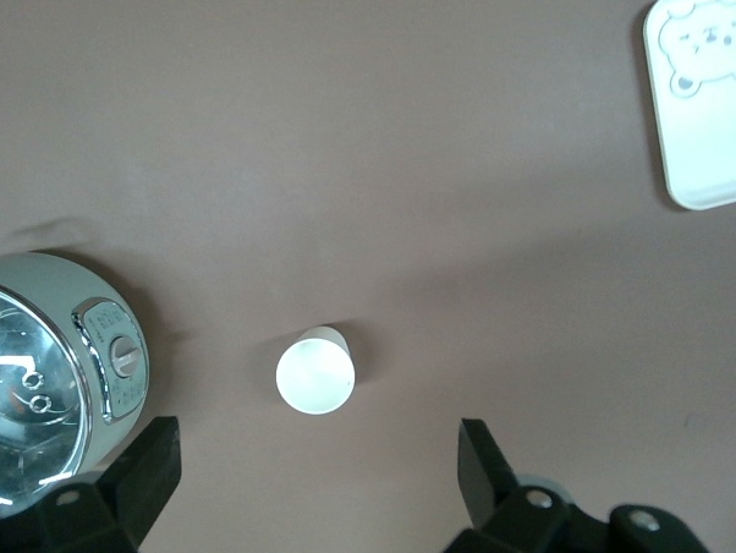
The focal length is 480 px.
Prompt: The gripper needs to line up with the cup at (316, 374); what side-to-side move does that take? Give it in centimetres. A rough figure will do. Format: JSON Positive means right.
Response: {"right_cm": -2}

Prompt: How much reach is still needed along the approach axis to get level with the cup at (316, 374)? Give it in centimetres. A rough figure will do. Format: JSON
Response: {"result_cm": 29}

